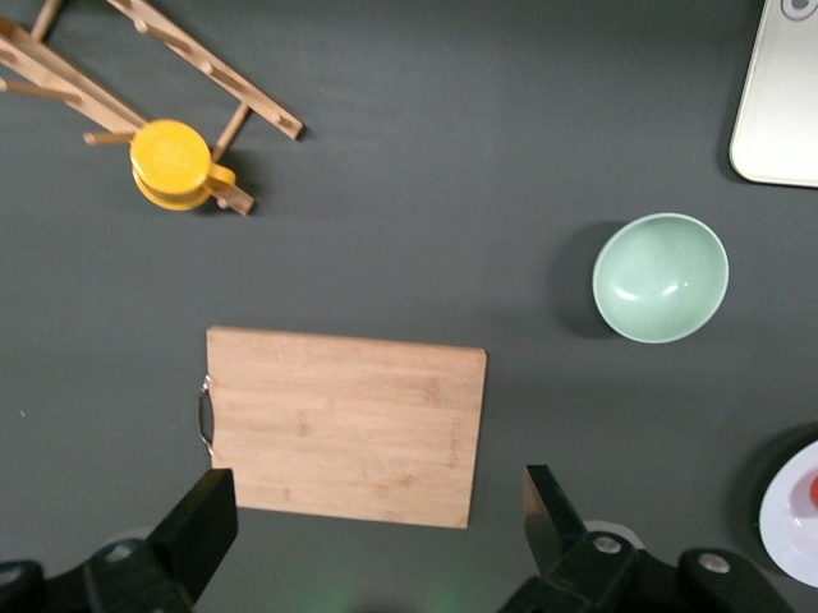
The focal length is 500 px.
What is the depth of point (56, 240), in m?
0.58
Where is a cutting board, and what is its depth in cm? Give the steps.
Position in the image: (336, 427)
Opposite edges: (214, 415), (477, 439)
Apparent size = √((477 - 214)² + (439 - 415)²) = 264 px
Physical size ≈ 32.5 cm
Depth = focal length · physical size / apparent size = 500 · 32.5 / 264 = 61.6 cm
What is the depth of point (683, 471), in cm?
61.1
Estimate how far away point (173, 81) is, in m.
0.53
